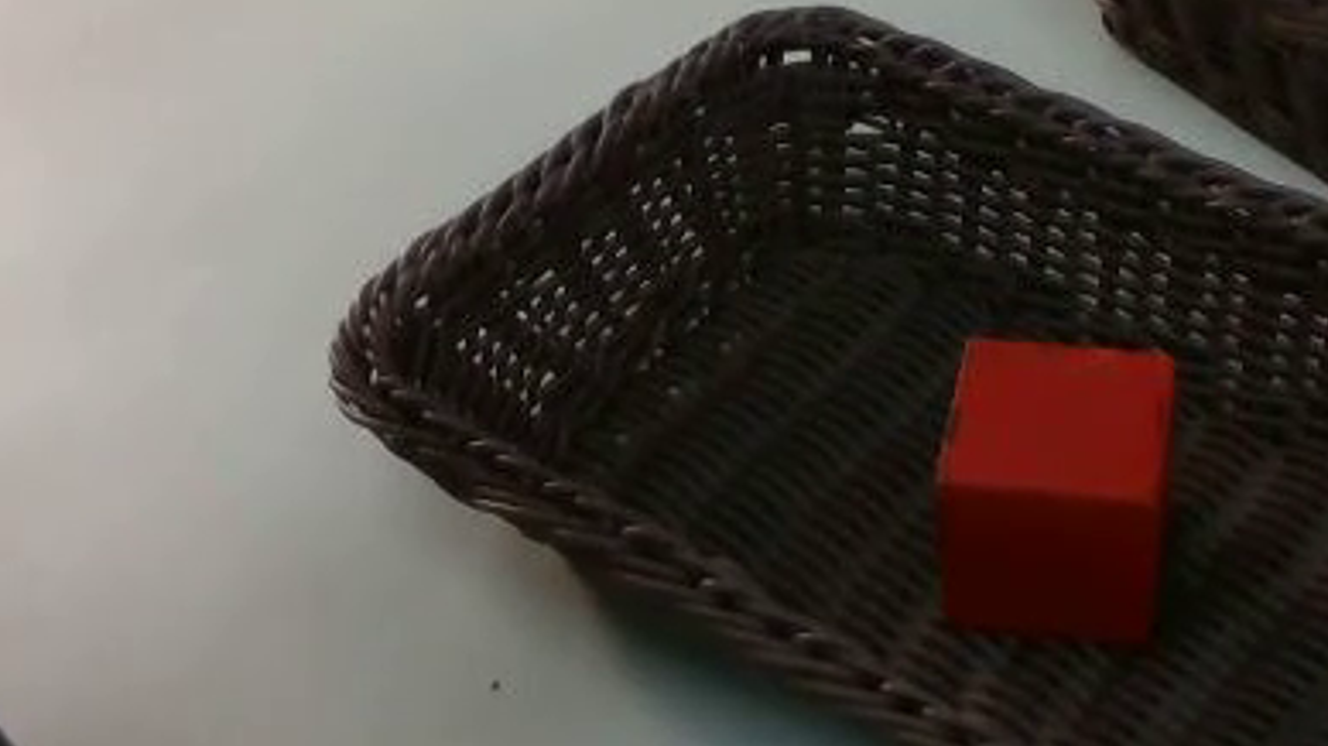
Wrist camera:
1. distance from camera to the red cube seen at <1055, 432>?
470 millimeters
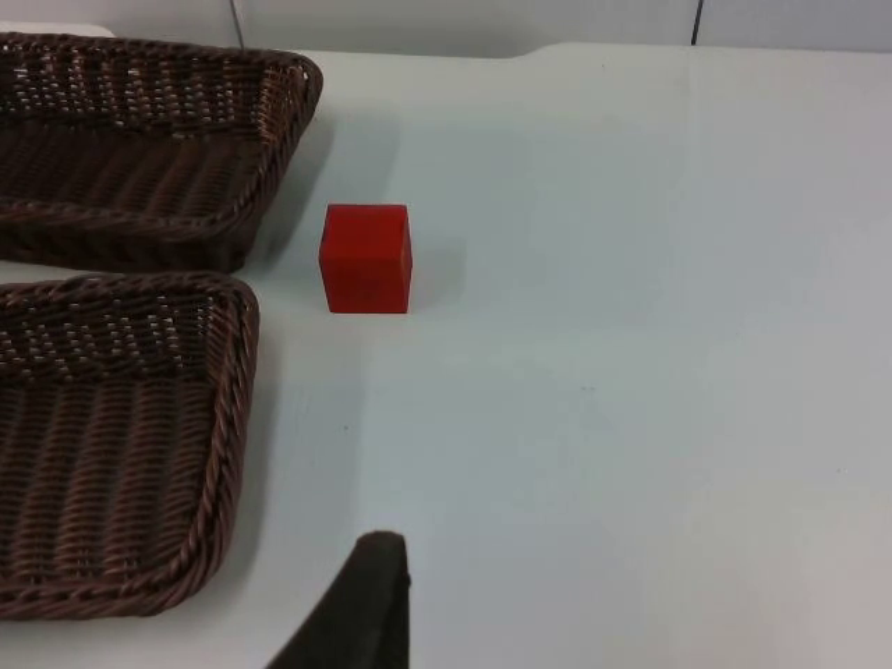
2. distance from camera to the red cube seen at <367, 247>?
500 millimeters
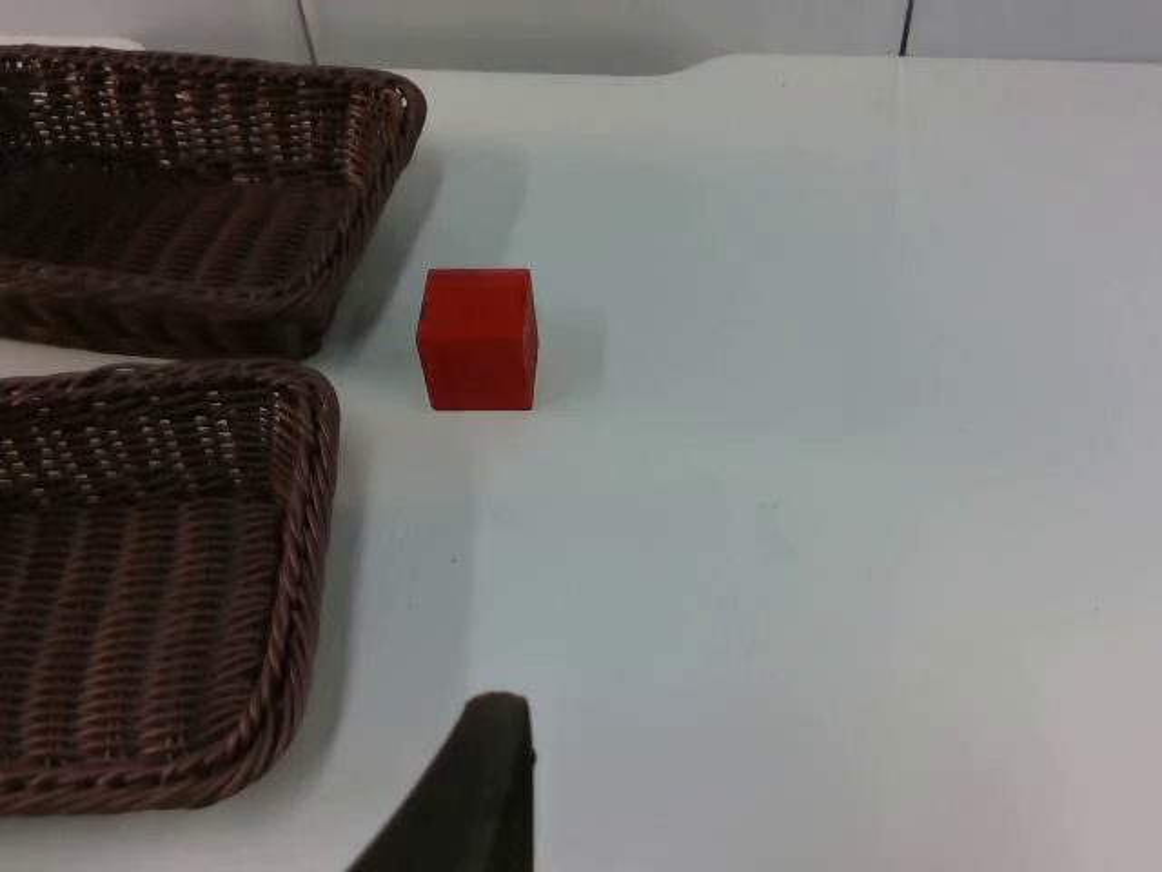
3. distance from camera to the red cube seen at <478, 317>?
502 millimeters
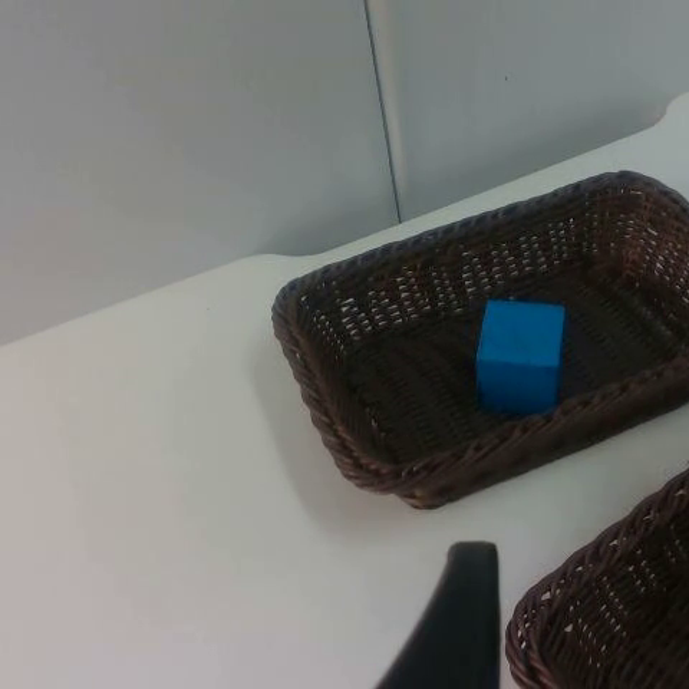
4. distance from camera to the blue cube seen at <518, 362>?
518 millimeters
